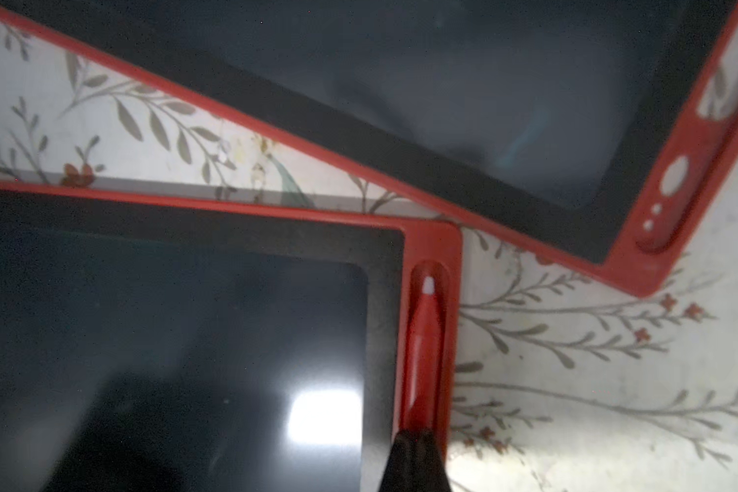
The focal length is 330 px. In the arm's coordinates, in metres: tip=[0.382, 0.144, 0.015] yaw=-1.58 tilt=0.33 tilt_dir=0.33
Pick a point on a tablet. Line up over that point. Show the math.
Tablet: at (164, 329)
Spot straight below the gripper: (422, 441)
Offset right in the picture ≈ -0.077 m
Offset up in the picture ≈ 0.030 m
Picture right, in the arm's axes = (cos(yaw), sin(yaw)) = (cos(-1.58), sin(-1.58)) = (-0.009, -1.000)
Picture up, in the arm's axes = (-sin(yaw), cos(yaw)) = (1.000, -0.009)
Move = offset right × picture right + offset up × picture up = -0.077 × (-0.009, -1.000) + 0.030 × (1.000, -0.009) = (0.031, 0.077) m
Target = tip + move = (0.382, 0.144) + (0.031, 0.077) = (0.413, 0.221) m
Length of the move = √(0.031² + 0.077²) = 0.083 m
Lined up before the move (within 0.02 m)? 0.083 ≥ 0.02, so no
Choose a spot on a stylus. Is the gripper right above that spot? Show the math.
Stylus: at (423, 348)
Spot straight below the gripper: (422, 441)
Offset right in the picture ≈ 0.000 m
Offset up in the picture ≈ 0.029 m
Picture right, in the arm's axes = (cos(yaw), sin(yaw)) = (cos(-1.58), sin(-1.58)) = (-0.009, -1.000)
Picture up, in the arm's axes = (-sin(yaw), cos(yaw)) = (1.000, -0.009)
Move = offset right × picture right + offset up × picture up = 0.000 × (-0.009, -1.000) + 0.029 × (1.000, -0.009) = (0.029, 0.000) m
Target = tip + move = (0.382, 0.144) + (0.029, 0.000) = (0.411, 0.144) m
Length of the move = √(0.029² + 0.000²) = 0.029 m
Lined up (within 0.02 m)? 0.029 ≥ 0.02, so no
